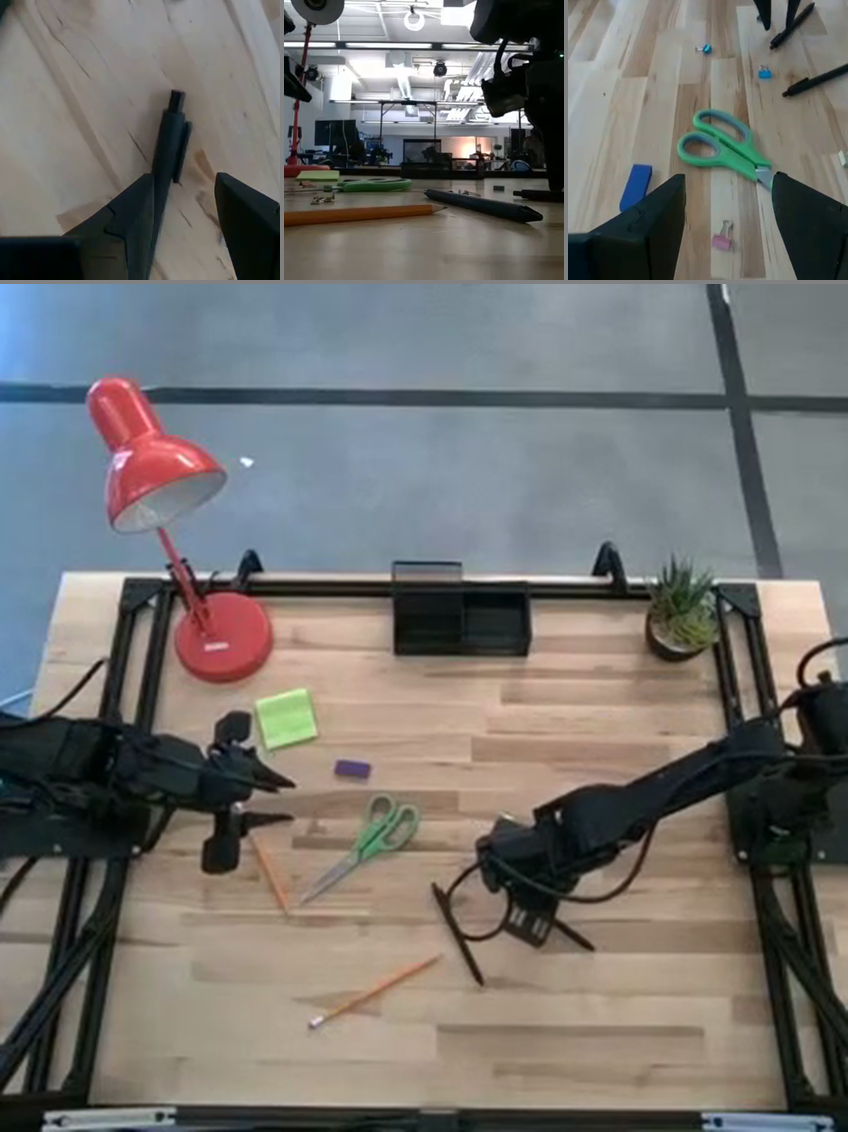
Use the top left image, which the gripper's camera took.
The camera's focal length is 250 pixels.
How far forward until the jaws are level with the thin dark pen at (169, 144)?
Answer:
0.008 metres.
